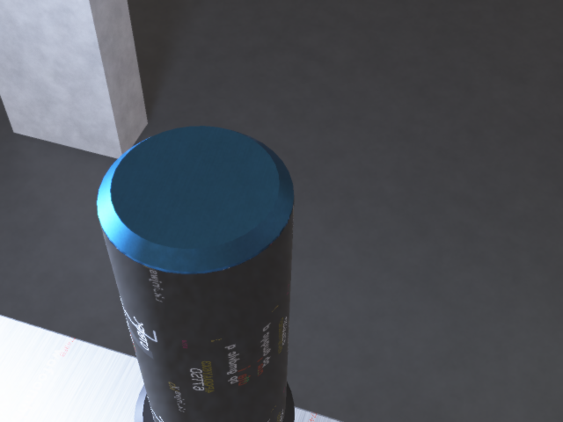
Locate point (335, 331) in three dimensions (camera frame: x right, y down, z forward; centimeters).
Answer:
(11.2, 24.9, 149.0)

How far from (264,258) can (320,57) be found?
6.469 feet

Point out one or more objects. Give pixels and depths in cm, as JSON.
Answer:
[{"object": "can", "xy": [204, 271], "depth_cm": 17.8}]

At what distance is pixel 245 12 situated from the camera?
224.4cm

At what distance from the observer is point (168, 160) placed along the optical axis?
0.197 m

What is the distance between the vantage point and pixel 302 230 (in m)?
1.666

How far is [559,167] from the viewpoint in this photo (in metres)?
1.815

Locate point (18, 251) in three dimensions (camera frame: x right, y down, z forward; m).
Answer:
(-0.590, 0.092, 1.614)

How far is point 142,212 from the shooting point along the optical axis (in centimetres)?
18.5

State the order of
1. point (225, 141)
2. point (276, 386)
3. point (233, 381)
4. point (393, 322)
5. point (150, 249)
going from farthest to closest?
point (393, 322) → point (276, 386) → point (233, 381) → point (225, 141) → point (150, 249)

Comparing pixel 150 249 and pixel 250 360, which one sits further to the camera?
pixel 250 360

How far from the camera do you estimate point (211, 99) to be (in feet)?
6.456

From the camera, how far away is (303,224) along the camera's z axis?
1678 millimetres

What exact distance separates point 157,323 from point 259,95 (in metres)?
1.818

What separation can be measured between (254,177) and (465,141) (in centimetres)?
175.6

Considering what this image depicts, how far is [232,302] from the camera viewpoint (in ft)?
0.628

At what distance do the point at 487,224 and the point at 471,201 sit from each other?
0.077m

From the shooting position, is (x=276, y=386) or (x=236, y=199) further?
(x=276, y=386)
